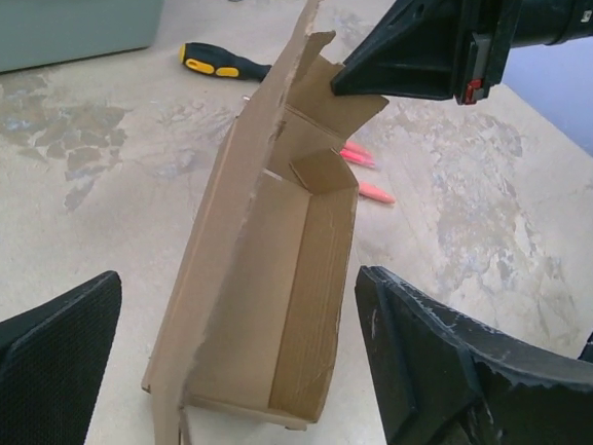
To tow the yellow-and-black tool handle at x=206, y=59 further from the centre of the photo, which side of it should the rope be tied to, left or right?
left
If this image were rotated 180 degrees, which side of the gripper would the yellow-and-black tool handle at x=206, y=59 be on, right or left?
right
